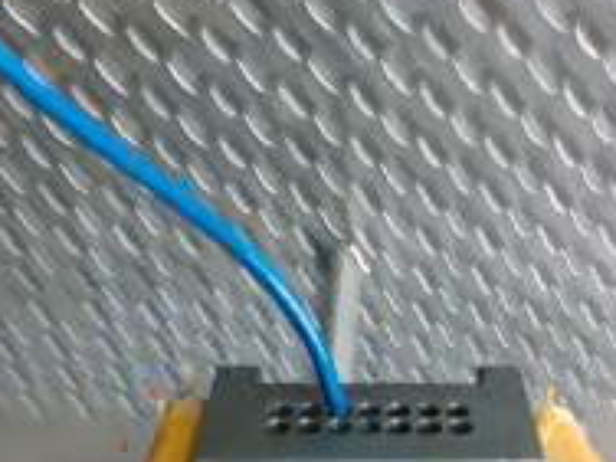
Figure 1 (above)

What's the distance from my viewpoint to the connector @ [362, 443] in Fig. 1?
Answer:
It's roughly 12.4 cm from the lens.
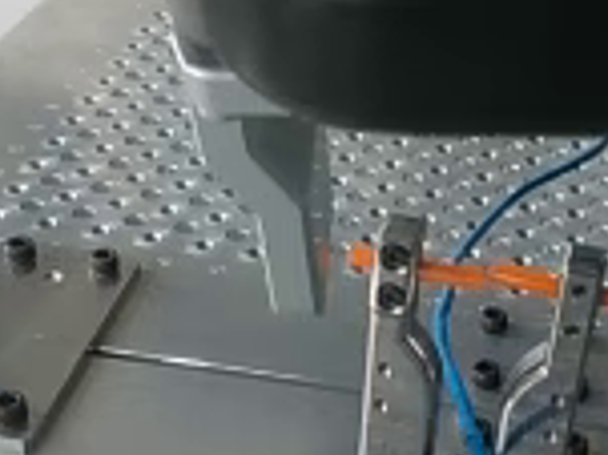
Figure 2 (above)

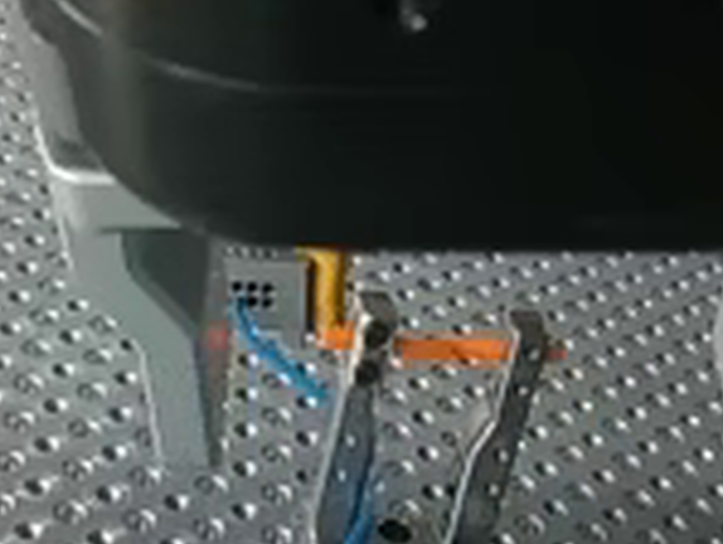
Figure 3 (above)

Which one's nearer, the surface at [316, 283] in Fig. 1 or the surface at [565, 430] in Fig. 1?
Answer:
The surface at [565, 430] in Fig. 1.
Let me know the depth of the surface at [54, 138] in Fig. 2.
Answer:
The depth is 53.2 cm.
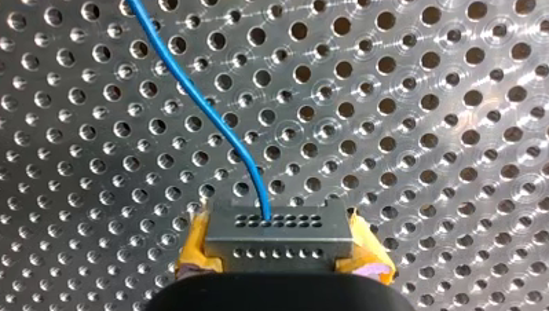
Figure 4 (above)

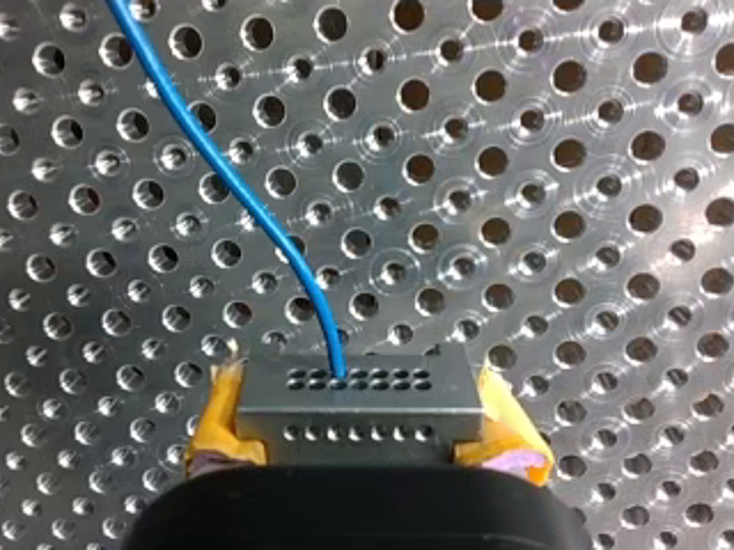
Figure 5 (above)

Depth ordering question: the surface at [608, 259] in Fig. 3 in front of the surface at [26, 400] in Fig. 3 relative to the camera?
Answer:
no
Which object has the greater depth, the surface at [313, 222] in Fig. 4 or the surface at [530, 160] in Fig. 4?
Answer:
The surface at [530, 160] in Fig. 4, it's more distant.
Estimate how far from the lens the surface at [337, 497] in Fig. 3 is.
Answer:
Maybe 23.6 cm.
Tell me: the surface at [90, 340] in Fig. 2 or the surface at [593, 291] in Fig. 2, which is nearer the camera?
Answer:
Going with the surface at [593, 291] in Fig. 2.
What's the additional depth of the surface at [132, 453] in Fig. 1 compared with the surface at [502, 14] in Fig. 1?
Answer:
17.3 cm.
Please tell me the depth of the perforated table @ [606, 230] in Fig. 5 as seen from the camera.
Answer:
Its depth is about 19.6 cm.
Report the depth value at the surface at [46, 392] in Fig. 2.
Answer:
Somewhere near 38.9 cm.
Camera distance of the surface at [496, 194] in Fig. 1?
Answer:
It's roughly 30.7 cm from the lens.
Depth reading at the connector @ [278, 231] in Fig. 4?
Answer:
Somewhere near 12.6 cm.
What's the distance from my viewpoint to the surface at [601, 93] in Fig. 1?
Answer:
Somewhere near 27.6 cm.
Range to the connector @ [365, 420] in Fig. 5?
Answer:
Depth: 12.1 cm.
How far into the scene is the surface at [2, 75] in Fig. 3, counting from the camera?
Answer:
Maybe 66.0 cm.
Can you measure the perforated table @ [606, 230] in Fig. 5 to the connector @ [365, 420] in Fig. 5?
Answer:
Looks like 10.8 cm.
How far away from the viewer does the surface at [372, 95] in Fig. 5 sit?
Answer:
Roughly 18.9 cm.
